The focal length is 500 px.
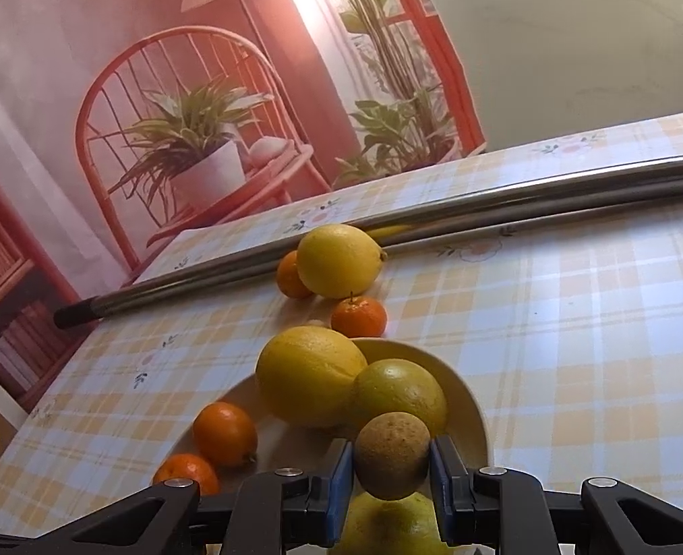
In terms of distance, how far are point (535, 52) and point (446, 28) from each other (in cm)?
25.9

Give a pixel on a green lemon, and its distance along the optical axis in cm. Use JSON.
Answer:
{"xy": [391, 541], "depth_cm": 14.6}

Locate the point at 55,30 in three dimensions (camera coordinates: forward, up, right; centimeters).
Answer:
(66.9, 42.0, -48.1)

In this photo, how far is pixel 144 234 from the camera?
0.835m

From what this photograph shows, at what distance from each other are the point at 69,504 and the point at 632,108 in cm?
149.6

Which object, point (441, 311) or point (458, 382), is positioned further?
point (441, 311)

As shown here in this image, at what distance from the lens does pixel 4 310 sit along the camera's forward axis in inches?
27.21

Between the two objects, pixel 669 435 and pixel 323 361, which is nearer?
pixel 669 435

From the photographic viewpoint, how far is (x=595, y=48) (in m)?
1.141

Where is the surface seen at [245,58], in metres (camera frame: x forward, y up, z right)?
(0.880, 0.415, -0.186)

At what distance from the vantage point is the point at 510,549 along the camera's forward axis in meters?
0.064

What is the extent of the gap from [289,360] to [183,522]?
17.6cm

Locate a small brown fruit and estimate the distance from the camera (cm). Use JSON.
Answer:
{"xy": [392, 454], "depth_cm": 12.5}

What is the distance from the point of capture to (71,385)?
50.6 cm

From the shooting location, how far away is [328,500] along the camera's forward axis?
0.312 feet

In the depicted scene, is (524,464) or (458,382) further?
(458,382)

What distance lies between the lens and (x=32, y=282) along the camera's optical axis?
718mm

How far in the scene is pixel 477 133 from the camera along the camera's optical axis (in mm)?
1271

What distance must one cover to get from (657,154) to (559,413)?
0.888 feet
